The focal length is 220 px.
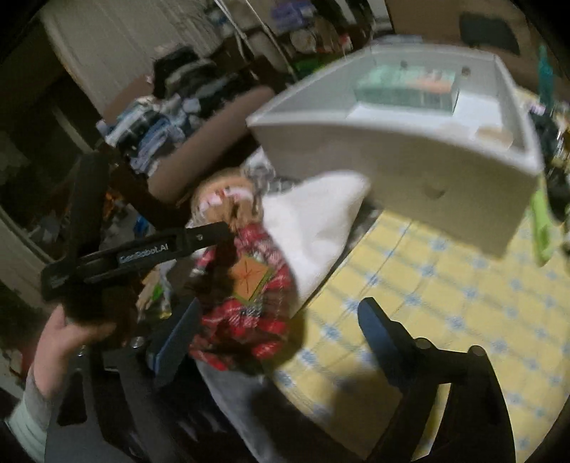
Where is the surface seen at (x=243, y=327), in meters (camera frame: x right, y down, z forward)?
(-0.025, 0.065, 0.142)

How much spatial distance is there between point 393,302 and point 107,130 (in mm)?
1061

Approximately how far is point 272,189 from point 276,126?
0.117 m

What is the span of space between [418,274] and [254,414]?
187mm

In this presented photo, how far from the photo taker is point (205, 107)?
0.815 metres

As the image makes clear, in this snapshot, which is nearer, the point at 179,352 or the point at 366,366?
the point at 179,352

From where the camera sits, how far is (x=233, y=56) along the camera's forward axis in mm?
935

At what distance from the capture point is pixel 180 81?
2.520ft

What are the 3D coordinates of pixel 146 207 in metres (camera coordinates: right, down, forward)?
(-0.495, -0.100, 0.704)

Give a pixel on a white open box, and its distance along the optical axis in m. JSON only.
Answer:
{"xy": [409, 167], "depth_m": 0.137}

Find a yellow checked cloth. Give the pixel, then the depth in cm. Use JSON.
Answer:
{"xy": [445, 302], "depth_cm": 12.8}

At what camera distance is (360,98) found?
0.351m

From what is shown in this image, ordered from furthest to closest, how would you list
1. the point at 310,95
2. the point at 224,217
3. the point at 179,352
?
the point at 310,95
the point at 224,217
the point at 179,352

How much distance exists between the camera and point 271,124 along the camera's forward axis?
220 millimetres

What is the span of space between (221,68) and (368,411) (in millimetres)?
1273

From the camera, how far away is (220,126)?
790mm

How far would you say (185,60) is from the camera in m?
0.759

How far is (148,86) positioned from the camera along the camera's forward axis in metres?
0.903

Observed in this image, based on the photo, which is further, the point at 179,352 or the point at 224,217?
the point at 224,217
